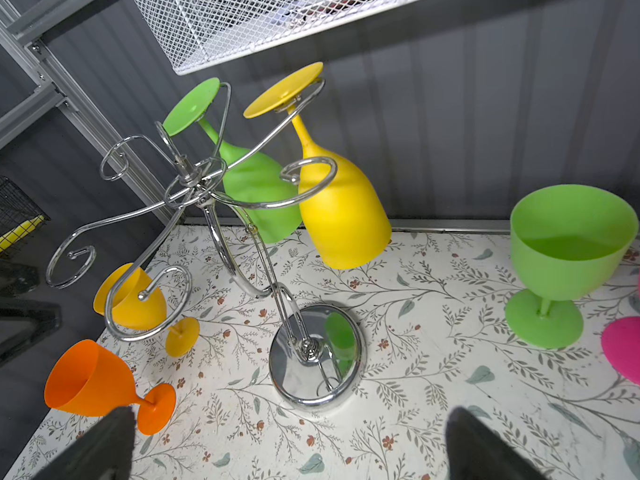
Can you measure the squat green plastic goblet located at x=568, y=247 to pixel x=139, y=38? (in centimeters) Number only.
63.9
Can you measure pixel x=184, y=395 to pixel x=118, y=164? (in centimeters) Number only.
52.6
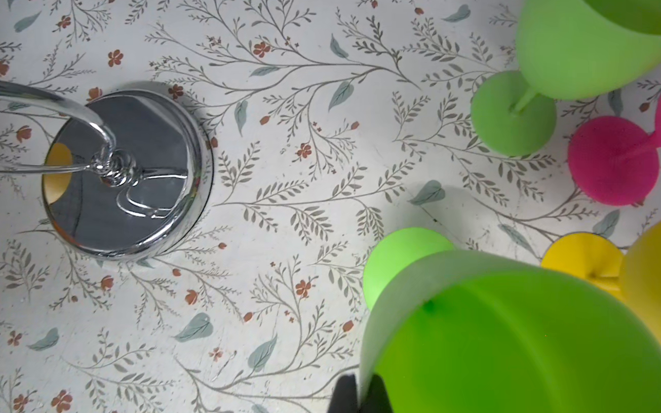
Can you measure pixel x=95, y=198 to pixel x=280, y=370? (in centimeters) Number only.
21.0
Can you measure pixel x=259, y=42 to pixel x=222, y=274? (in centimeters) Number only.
20.8
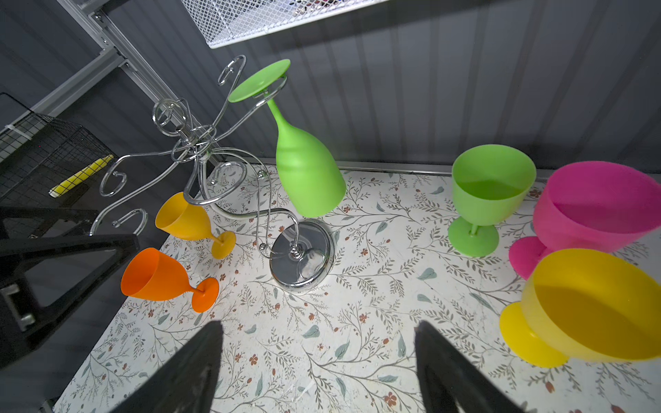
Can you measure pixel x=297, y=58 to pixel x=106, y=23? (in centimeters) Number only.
49.0
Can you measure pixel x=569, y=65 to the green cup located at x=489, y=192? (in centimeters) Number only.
18.2
